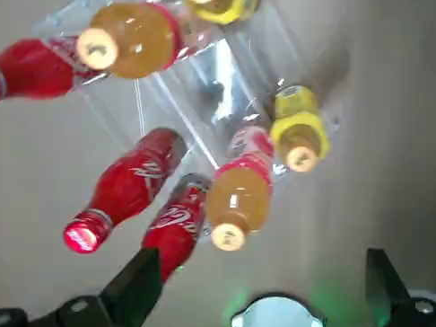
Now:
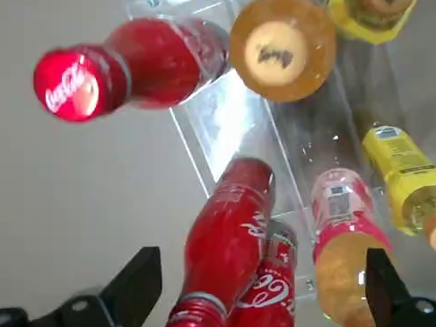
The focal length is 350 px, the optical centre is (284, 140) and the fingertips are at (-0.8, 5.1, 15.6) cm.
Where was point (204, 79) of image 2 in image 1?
[81, 73]
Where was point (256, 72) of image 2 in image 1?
[88, 61]
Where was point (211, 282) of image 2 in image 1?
[102, 203]
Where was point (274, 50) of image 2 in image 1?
[94, 46]
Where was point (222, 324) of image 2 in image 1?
[104, 227]
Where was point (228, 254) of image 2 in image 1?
[118, 187]
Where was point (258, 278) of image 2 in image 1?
[166, 211]
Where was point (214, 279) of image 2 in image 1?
[105, 202]
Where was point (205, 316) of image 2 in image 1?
[93, 221]
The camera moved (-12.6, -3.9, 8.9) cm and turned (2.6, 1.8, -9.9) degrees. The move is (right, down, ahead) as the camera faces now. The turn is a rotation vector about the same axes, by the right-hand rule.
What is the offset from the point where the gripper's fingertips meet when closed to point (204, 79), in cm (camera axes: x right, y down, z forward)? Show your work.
Same point in image 1: (81, 73)
Lens distortion: small
With the camera's turn undone = (81, 73) rotated by (-2.6, -1.8, 9.9) degrees = (82, 53)
Disparity in x = 82 − 204 = -122 px
Pixels from centre = 82 − 284 = -202 px
Depth = (focal length × move right − pixels from centre × move ahead) / disparity = (350 × (-12.6) − (-202) × 8.9) / (-122) = (-4410 − (-1797.8)) / (-122) = -2612.2 / (-122) = 21.4 cm
Right of the camera = (x − centre x) × depth / focal length = (204 − 284) × 21.4 / 350 = -4.9 cm
Down from the camera = (y − centre y) × depth / focal length = (79 − 140) × 21.4 / 350 = -3.7 cm
Offset = (right, down, depth) − fingertips = (-4.9, -3.7, 21.4) − (-0.8, 5.1, 15.6) = (-4.1, -8.8, 5.8) cm
Between the fingers? no
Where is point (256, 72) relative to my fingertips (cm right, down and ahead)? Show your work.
Same point in image 1: (88, 61)
Lens distortion: small
With the camera's turn undone = (88, 61) rotated by (-2.6, -1.8, 9.9) degrees = (91, 43)
Disparity in x = 91 − 256 = -165 px
Pixels from centre = 91 − 284 = -193 px
Depth = (focal length × move right − pixels from centre × move ahead) / disparity = (350 × (-12.6) − (-193) × 8.9) / (-165) = (-4410 − (-1717.7)) / (-165) = -2692.3 / (-165) = 16.3 cm
Right of the camera = (x − centre x) × depth / focal length = (256 − 284) × 16.3 / 350 = -1.3 cm
Down from the camera = (y − centre y) × depth / focal length = (72 − 140) × 16.3 / 350 = -3.2 cm
Offset = (right, down, depth) − fingertips = (-1.3, -3.2, 16.3) − (-0.8, 5.1, 15.6) = (-0.5, -8.3, 0.7) cm
Between the fingers? no
